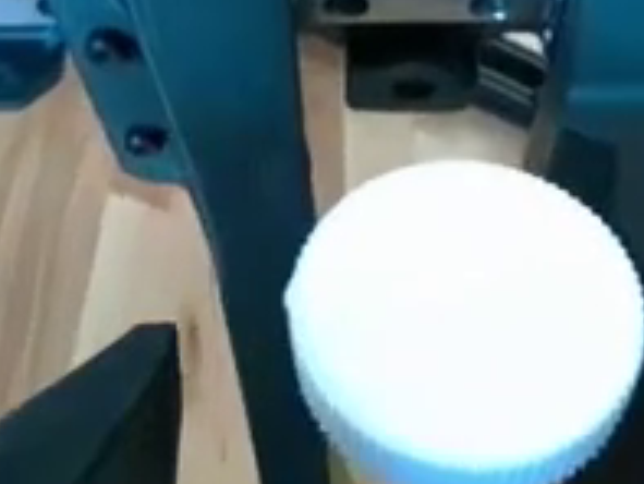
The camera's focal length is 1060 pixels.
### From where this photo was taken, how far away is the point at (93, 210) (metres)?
Around 0.494 metres.

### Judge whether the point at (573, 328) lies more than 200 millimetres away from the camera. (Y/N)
N

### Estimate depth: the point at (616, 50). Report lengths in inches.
That's 5.7 inches.

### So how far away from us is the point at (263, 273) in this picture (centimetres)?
I'd say 15.0 centimetres.

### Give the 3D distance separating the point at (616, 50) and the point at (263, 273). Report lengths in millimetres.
About 58 millimetres, straight-line.

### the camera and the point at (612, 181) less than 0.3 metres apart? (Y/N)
Y

